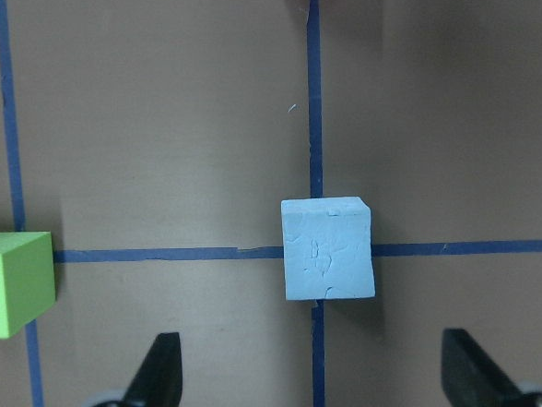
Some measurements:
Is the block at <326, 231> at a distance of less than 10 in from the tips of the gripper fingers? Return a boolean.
True
